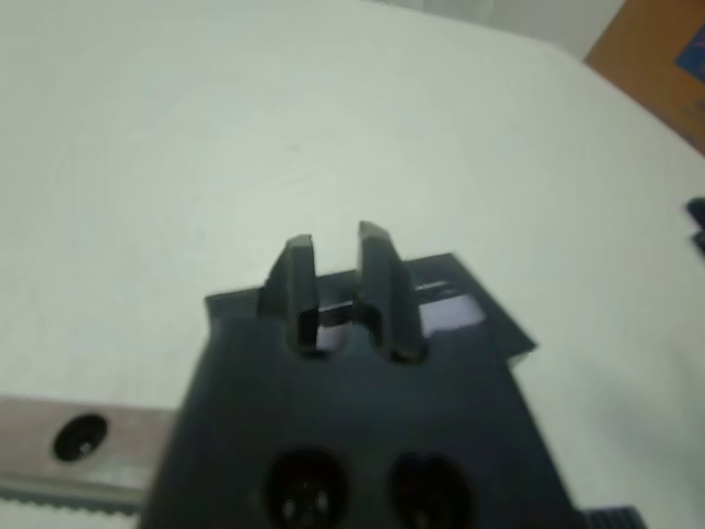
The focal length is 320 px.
1. What's the z-distance of pixel (602, 290) from the camera?
The distance between the lens and pixel (602, 290) is 216 millimetres.
2. How far are pixel (622, 320) and pixel (210, 183) from each other?
The distance separating pixel (622, 320) and pixel (210, 183) is roughly 264 millimetres.
3. Which is closest to the camera between pixel (130, 263) and pixel (210, 183)?
Looking at pixel (130, 263) and pixel (210, 183), what sits nearer the lens is pixel (130, 263).
4. Pixel (133, 35) and pixel (622, 320): which is further from the camera?
Between pixel (622, 320) and pixel (133, 35), the one that lies farther from the camera is pixel (133, 35).
5. how far is it pixel (133, 35) to pixel (602, 290)
Measured in 3D, the distance from pixel (133, 35) to pixel (602, 290) is 389 millimetres.
6. How far is pixel (607, 410) from me, looking through this camera?
Looking through the camera, pixel (607, 410) is about 158 millimetres away.
7. Check: pixel (501, 289) nearer than 400 millimetres to camera?
yes
8. What distance is there between pixel (130, 263) and pixel (607, 410)?
Pixel (130, 263) and pixel (607, 410) sit about 234 millimetres from each other.
